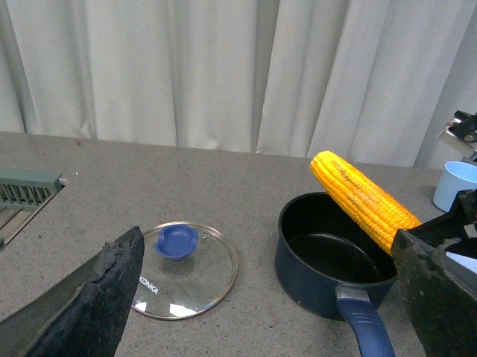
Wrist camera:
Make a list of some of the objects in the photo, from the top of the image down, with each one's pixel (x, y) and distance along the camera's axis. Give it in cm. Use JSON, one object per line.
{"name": "light blue cup", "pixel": [456, 176], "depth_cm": 54.5}
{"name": "green dish rack", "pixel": [24, 193], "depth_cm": 60.8}
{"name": "dark blue pot", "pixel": [320, 249], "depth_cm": 46.6}
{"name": "glass pot lid", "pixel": [191, 284], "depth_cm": 40.6}

